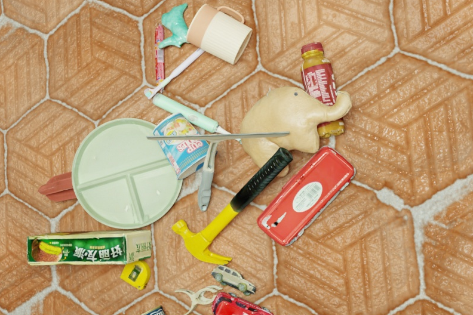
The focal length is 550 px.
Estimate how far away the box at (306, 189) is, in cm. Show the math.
Edge pixels: (342, 156), (268, 235)
Real size across the line of sight ≈ 20.2 cm
Size in the image = √((342 − 268)² + (235 − 156)²) = 108 px
Depth = focal length × real size / size in the image = 550 × 20.2 / 108 = 102.9 cm
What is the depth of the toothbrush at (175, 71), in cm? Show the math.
Edge pixels: (146, 96), (204, 50)
Real size across the line of sight ≈ 15.4 cm
Size in the image = √((204 − 146)² + (96 − 50)²) = 74 px
Depth = focal length × real size / size in the image = 550 × 15.4 / 74 = 114.5 cm
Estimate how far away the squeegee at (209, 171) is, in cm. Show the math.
Edge pixels: (147, 138), (289, 133)
Real size across the line of sight ≈ 26.6 cm
Size in the image = √((289 − 147)² + (138 − 133)²) = 142 px
Depth = focal length × real size / size in the image = 550 × 26.6 / 142 = 103.0 cm
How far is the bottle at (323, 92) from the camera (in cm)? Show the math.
Edge pixels: (311, 42), (331, 136)
Real size across the line of sight ≈ 17.7 cm
Size in the image = √((331 − 311)² + (136 − 42)²) = 96 px
Depth = focal length × real size / size in the image = 550 × 17.7 / 96 = 101.4 cm
